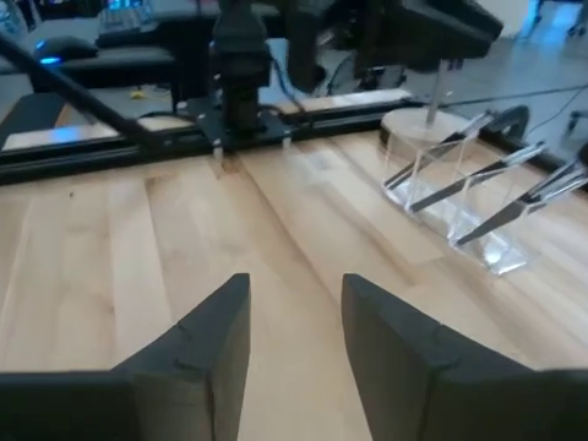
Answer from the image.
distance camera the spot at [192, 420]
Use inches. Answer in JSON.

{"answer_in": 1.8}

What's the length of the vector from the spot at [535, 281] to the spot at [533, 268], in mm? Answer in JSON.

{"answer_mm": 19}

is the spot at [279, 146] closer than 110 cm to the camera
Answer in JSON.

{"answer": true}

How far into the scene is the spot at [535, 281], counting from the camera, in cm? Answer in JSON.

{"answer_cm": 38.9}

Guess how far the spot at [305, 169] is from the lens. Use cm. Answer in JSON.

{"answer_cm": 55.3}

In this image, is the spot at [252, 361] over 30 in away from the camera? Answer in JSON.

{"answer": false}

